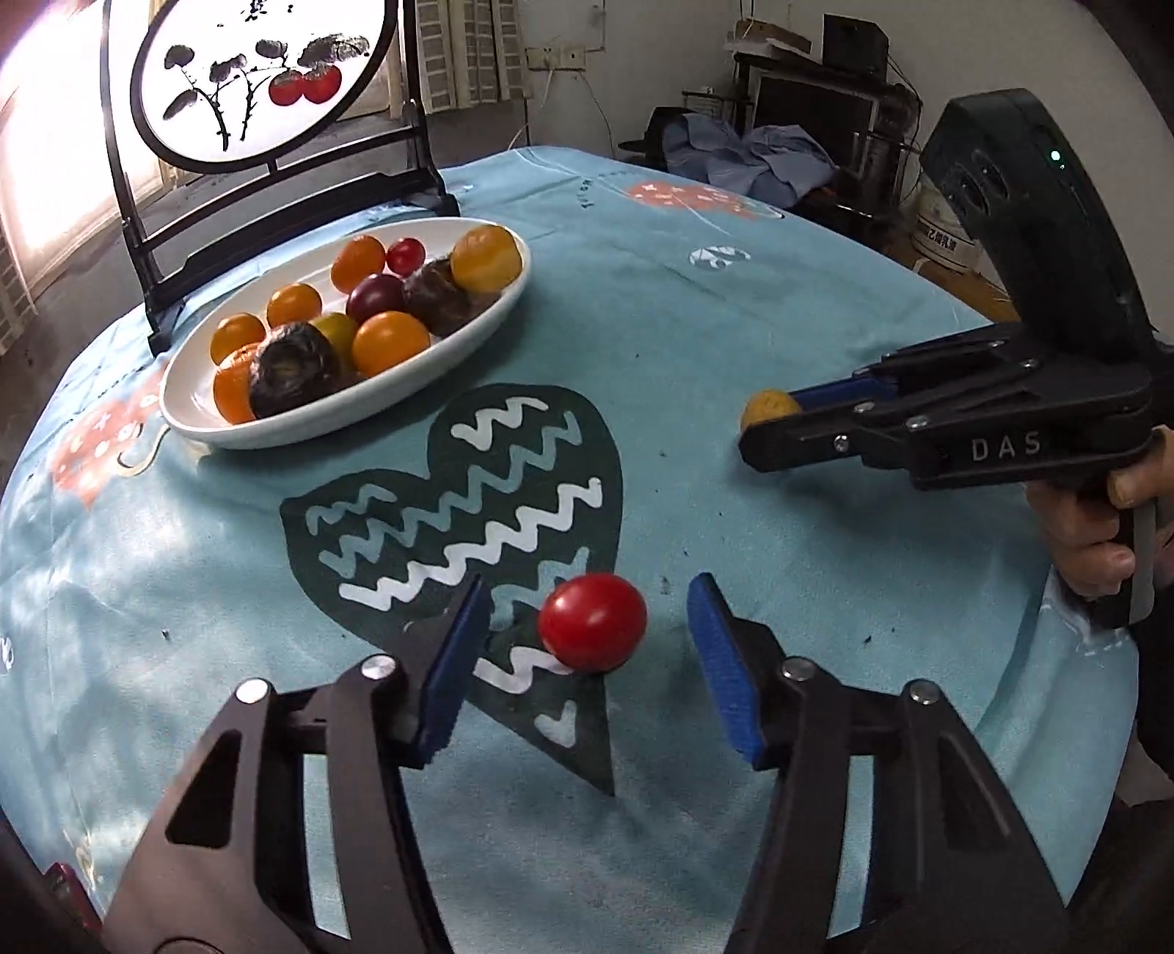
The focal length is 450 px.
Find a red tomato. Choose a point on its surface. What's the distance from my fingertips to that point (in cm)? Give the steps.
Where the fingertips would meet: at (586, 583), depth ~ 13.1 cm
Red tomato: at (591, 623), depth ~ 11.6 cm
Ahead = object depth - fingertip depth = 11.6 - 13.1 = -1.5 cm
Right of the fingertips ~ 0.1 cm
Down from the fingertips ~ 0.7 cm
Distance = sqrt(ahead**2 + right**2 + down**2) = sqrt((-1.5)**2 + 0.1**2 + 0.7**2) = 1.7 cm
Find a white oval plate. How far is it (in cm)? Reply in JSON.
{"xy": [469, 335], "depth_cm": 18.7}
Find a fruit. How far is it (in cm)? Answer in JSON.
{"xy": [767, 408], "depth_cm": 15.7}
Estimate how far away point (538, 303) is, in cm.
27.2
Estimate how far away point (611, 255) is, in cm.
30.7
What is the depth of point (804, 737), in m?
0.06
